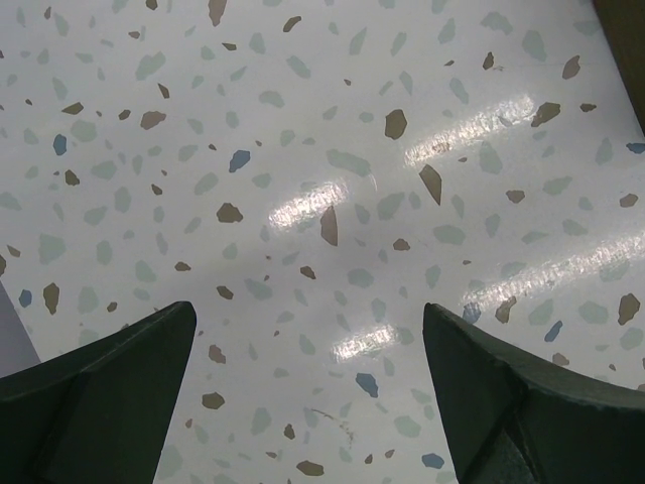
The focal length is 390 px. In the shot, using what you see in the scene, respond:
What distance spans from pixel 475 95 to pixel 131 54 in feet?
0.784

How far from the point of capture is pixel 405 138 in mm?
255

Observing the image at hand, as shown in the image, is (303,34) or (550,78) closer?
(550,78)

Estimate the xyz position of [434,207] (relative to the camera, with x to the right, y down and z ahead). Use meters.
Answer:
(0.070, -0.025, 0.258)

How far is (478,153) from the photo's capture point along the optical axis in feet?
0.817

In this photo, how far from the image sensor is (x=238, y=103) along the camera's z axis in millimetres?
270

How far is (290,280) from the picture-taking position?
28.2 centimetres

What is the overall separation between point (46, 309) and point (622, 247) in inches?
16.78

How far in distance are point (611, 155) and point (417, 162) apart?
0.379ft

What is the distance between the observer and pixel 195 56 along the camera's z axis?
0.888ft

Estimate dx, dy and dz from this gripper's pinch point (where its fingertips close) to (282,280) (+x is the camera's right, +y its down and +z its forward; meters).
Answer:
(-0.025, 0.001, 0.135)

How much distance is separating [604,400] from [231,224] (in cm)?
25.3

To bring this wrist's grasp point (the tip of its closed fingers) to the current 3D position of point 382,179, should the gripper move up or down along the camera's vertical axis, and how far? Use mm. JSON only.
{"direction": "up", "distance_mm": 68}

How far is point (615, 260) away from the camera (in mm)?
244

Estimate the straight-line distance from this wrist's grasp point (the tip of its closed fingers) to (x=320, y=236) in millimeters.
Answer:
129

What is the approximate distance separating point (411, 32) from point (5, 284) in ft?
1.217

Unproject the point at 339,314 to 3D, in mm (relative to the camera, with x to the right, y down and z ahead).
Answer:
(7, 49, 279)

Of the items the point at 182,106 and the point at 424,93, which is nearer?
the point at 424,93

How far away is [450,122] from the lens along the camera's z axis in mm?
249

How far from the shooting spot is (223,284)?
29.1cm

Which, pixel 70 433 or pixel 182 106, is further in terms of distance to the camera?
pixel 182 106

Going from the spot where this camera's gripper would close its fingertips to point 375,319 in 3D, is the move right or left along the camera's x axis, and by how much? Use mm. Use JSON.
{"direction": "right", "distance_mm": 41}

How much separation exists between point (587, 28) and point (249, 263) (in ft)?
0.850

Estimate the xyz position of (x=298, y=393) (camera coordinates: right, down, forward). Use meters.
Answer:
(-0.023, 0.111, 0.293)

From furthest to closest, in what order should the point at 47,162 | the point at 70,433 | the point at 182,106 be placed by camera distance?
the point at 47,162
the point at 182,106
the point at 70,433

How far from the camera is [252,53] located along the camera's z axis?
10.39 inches

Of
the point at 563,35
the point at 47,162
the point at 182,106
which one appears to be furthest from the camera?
the point at 47,162
